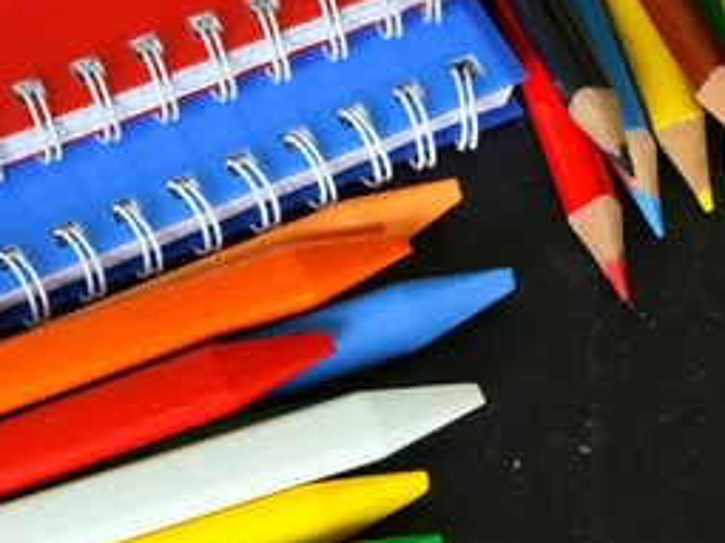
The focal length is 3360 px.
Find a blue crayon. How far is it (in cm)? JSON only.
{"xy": [390, 322], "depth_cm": 48.7}
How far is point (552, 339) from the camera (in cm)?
49.8
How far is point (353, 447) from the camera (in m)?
0.48
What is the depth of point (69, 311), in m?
0.50
